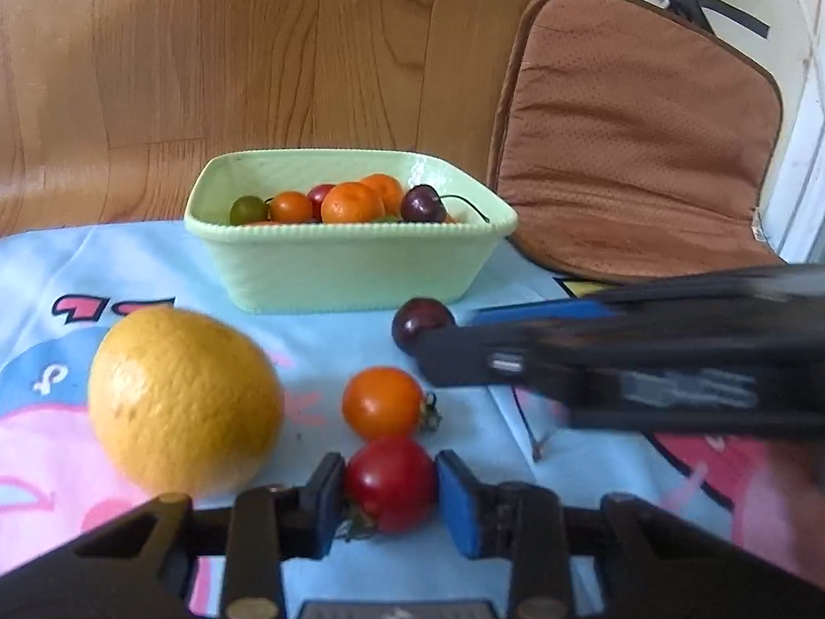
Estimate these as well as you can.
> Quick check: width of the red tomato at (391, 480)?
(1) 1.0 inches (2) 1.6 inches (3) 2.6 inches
1
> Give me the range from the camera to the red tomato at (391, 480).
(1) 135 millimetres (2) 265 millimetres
1
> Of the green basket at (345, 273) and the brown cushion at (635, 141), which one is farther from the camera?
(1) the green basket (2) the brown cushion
2
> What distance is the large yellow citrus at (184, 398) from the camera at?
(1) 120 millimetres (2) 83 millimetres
1
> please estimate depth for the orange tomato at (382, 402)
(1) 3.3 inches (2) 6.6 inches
2
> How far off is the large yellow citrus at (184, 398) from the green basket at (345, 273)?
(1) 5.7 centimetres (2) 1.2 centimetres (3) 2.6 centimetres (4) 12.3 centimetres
4
